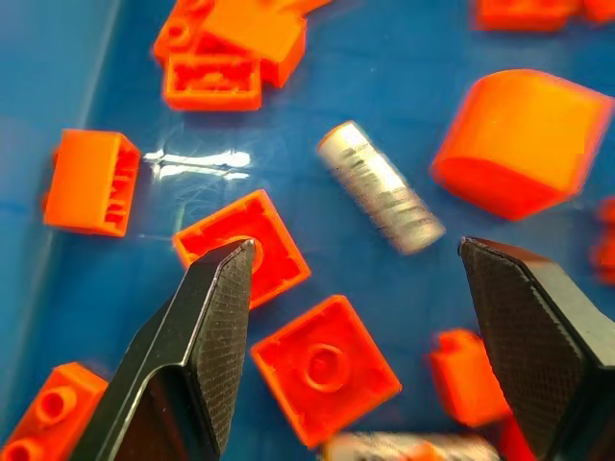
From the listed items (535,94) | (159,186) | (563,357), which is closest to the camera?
(563,357)

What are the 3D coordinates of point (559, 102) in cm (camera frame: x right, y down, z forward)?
(7.3, -3.6, 10.6)

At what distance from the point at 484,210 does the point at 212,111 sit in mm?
106

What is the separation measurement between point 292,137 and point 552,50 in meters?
0.108

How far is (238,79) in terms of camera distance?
140mm

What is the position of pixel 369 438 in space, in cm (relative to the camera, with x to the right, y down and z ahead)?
(1.9, 6.0, 10.8)

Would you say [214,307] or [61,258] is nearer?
[214,307]

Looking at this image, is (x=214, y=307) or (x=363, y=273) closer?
(x=214, y=307)

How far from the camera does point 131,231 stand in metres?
0.133

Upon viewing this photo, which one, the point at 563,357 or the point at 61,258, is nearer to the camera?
the point at 563,357

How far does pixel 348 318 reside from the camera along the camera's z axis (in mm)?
112

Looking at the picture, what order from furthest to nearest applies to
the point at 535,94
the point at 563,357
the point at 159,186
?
the point at 159,186, the point at 535,94, the point at 563,357

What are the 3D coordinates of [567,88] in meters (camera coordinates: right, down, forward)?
(0.076, -0.041, 0.107)

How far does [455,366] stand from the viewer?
0.107 meters

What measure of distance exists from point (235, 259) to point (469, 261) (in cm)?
6.0

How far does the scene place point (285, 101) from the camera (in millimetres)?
146

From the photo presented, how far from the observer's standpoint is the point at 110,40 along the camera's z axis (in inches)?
5.97

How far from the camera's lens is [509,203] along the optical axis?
0.120 m

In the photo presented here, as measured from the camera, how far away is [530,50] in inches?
5.86

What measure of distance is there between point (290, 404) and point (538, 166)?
9.6 centimetres

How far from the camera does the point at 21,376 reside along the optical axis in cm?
12.0

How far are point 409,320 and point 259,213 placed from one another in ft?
0.196

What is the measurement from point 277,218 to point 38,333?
0.088 metres
